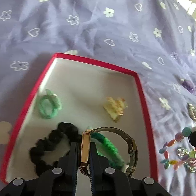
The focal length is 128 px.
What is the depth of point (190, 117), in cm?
29.8
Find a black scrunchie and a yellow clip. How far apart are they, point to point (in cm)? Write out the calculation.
Black scrunchie: at (47, 143), depth ≈ 16.3 cm
Yellow clip: at (115, 107), depth ≈ 21.8 cm
Difference in the image plane ≈ 11.6 cm
Depth difference = 21.8 - 16.3 = 5.5 cm
Straight-line distance = √(difference in the image plane² + depth difference²) = √(11.6² + 5.5²) = 12.8 cm
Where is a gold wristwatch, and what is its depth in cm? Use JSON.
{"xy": [85, 149], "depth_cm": 11.0}
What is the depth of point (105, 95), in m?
0.260
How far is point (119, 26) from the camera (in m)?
0.392
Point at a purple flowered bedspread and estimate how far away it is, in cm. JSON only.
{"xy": [67, 23], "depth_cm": 34.3}
